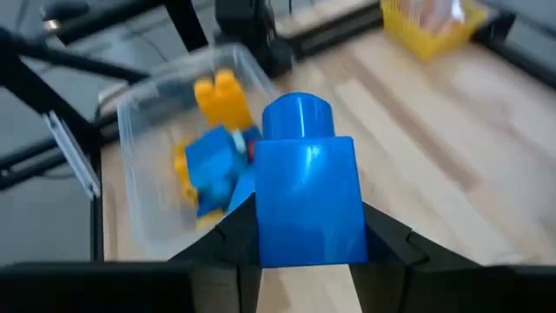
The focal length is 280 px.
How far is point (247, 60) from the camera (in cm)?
37.5
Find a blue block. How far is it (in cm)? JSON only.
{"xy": [307, 195], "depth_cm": 8.3}
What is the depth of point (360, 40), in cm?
58.9
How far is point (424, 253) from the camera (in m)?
0.062
